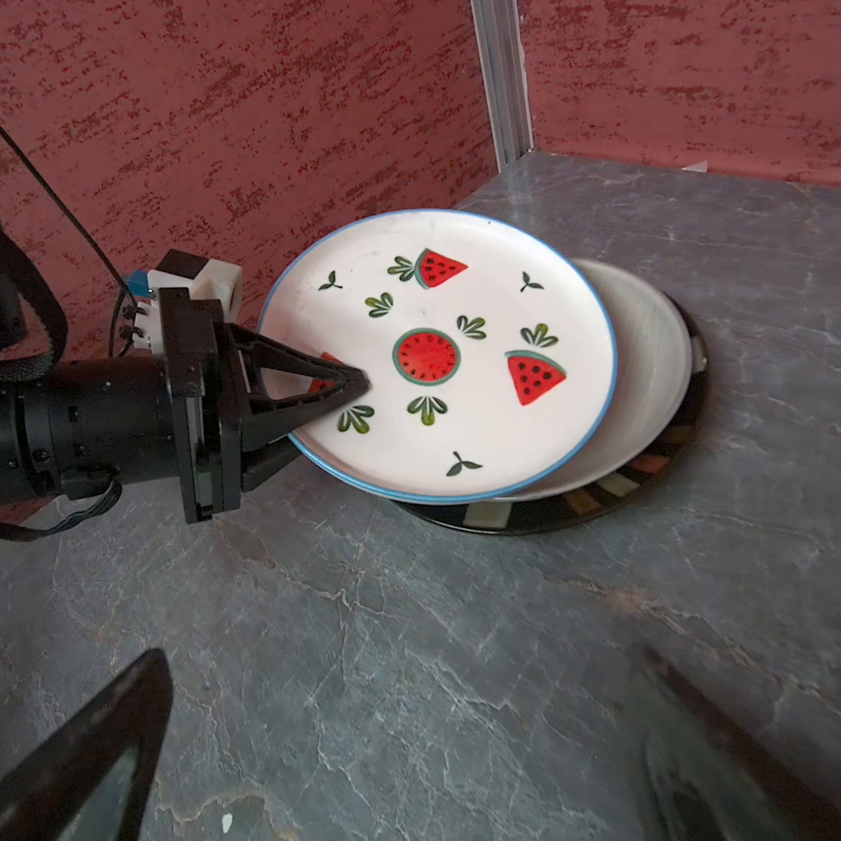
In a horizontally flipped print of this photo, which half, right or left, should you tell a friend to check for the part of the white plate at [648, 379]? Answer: left
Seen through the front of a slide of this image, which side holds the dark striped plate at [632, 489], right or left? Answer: right
